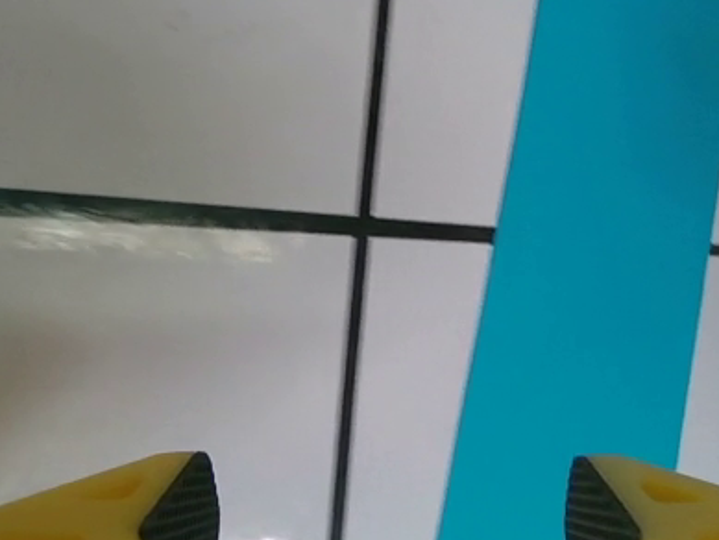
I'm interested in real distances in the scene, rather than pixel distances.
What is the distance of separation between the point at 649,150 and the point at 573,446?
0.272 ft

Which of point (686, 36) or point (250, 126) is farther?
point (686, 36)

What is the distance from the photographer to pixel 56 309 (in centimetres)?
10.9

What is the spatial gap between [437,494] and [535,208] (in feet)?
0.226

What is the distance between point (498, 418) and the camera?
172 millimetres

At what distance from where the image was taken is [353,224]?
0.140 metres

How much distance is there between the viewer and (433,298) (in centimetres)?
15.5

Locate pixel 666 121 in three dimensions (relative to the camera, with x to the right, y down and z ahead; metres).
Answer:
(0.087, -0.042, 0.202)

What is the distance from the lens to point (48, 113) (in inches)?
4.12

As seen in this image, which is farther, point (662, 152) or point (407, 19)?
point (662, 152)

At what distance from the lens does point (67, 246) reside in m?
0.109

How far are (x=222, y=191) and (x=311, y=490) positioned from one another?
0.060 meters

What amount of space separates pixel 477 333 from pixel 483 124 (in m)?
0.046

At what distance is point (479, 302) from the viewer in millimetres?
164

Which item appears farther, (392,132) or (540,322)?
(540,322)

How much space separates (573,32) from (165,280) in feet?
0.381

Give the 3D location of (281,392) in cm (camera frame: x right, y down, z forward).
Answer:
(-1.4, 2.2, 13.5)

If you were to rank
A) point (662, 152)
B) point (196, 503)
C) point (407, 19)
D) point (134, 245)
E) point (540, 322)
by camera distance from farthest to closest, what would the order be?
point (662, 152)
point (540, 322)
point (407, 19)
point (134, 245)
point (196, 503)

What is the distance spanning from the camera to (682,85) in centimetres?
20.6

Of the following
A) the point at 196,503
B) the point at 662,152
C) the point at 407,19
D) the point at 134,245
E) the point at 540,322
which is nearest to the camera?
the point at 196,503

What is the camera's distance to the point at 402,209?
147 mm

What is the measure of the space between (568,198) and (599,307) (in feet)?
0.108

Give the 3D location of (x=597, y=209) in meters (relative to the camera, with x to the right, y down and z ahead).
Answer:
(0.062, -0.016, 0.187)
